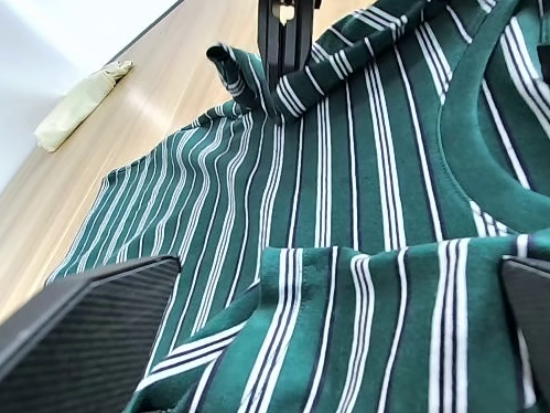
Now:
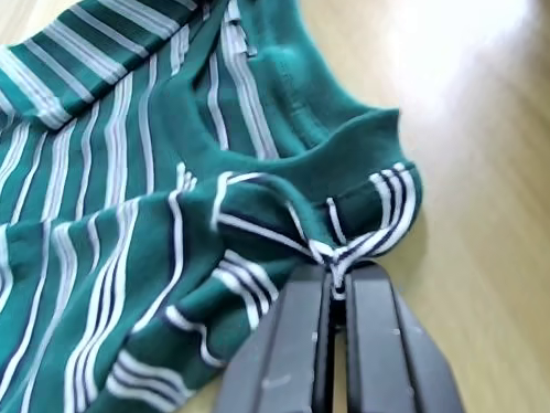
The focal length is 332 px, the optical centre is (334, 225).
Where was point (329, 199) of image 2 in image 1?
out of view
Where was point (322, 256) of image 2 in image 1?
out of view
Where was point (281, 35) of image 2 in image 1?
out of view
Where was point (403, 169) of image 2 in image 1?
out of view
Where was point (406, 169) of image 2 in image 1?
out of view
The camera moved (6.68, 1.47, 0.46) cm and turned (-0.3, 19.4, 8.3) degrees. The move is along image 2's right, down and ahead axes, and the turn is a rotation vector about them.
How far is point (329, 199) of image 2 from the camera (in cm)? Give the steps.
In image 1: out of view, so can't triangulate
Estimated depth: about 10.0 cm
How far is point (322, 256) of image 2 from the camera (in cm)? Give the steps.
In image 1: out of view, so can't triangulate
Estimated depth: about 8.8 cm
